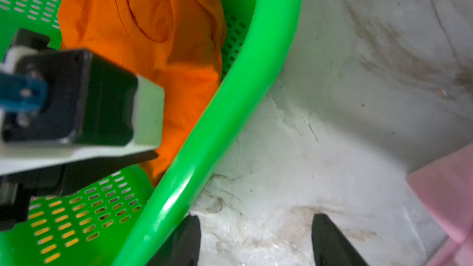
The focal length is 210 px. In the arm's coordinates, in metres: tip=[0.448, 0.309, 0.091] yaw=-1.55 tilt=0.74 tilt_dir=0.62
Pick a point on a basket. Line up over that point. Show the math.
Basket: pixel (90, 237)
Spot straight below the gripper: (300, 189)
Gap right in the image ≈ -0.145 m
Gap up in the image ≈ -0.036 m
Image right, in the arm's axes = (cos(yaw), sin(yaw)) = (cos(-1.55), sin(-1.55)) = (0.021, -1.000)
Image up, in the arm's axes = (-sin(yaw), cos(yaw)) = (1.000, 0.021)
Move = gap right * image right + gap up * image up = -0.145 * (0.021, -1.000) + (-0.036) * (1.000, 0.021) = (-0.039, 0.144) m
New position = tip + move = (0.448, 0.309) + (-0.039, 0.144) = (0.409, 0.453) m
Distance to move = sqrt((-0.039)^2 + 0.144^2) = 0.149 m
Already lined up (within 0.02 m)? 0.149 >= 0.02, so no
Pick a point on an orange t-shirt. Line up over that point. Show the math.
Orange t-shirt: pixel (140, 10)
Spot straight below the gripper: (300, 189)
Gap right in the image ≈ -0.112 m
Gap up in the image ≈ 0.129 m
Image right, in the arm's axes = (cos(yaw), sin(yaw)) = (cos(-1.55), sin(-1.55)) = (0.021, -1.000)
Image up, in the arm's axes = (-sin(yaw), cos(yaw)) = (1.000, 0.021)
Move = gap right * image right + gap up * image up = -0.112 * (0.021, -1.000) + 0.129 * (1.000, 0.021) = (0.127, 0.115) m
New position = tip + move = (0.448, 0.309) + (0.127, 0.115) = (0.575, 0.424) m
Distance to move = sqrt(0.127^2 + 0.115^2) = 0.171 m
Already lined up (within 0.02 m)? 0.171 >= 0.02, so no
